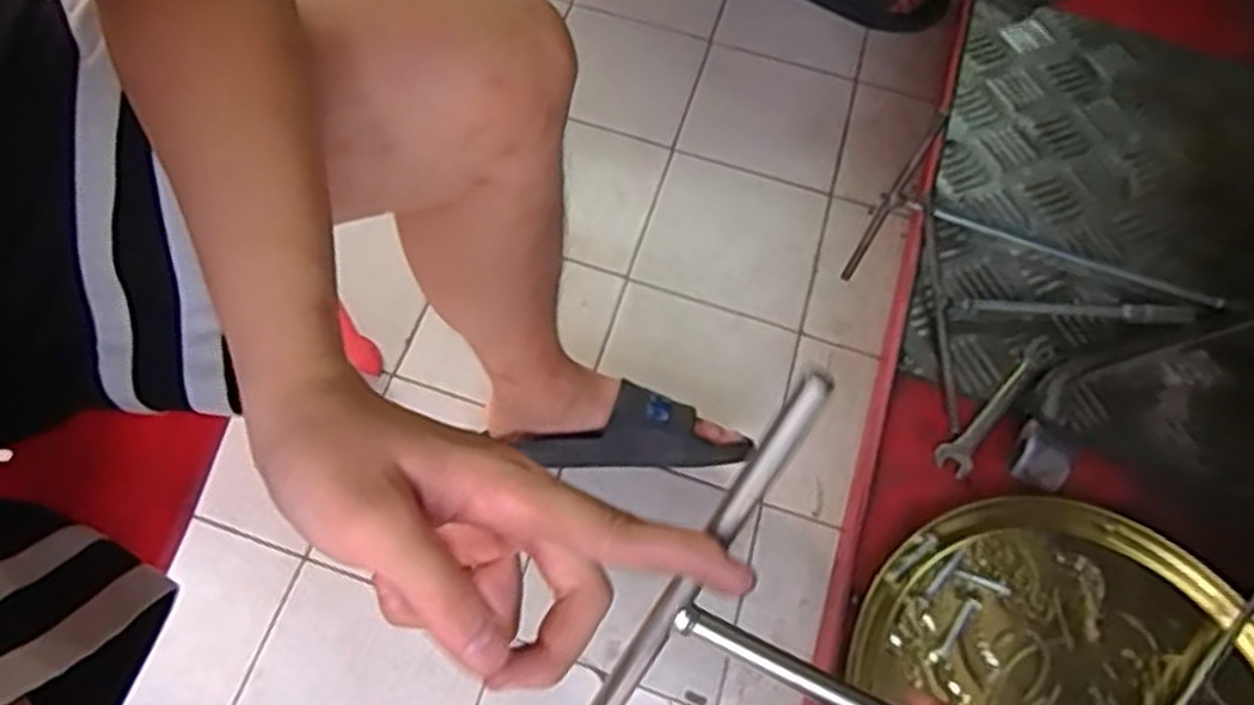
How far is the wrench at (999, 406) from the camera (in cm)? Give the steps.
Edges: (1050, 341), (939, 466)
Real size across the view ≈ 10.9 cm
Size in the image = sqrt((1050 - 939)^2 + (466 - 341)^2) = 167 px
Focal length ≈ 880 px
Distance from the camera = focal length * real size / size in the image = 880 * 10.9 / 167 = 57.4 cm
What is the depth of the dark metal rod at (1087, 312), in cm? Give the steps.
Edges: (948, 308), (1198, 315)
Real size across the view ≈ 17.2 cm
Size in the image = sqrt((1198 - 948)^2 + (315 - 308)^2) = 250 px
Distance from the camera = focal length * real size / size in the image = 880 * 17.2 / 250 = 60.5 cm
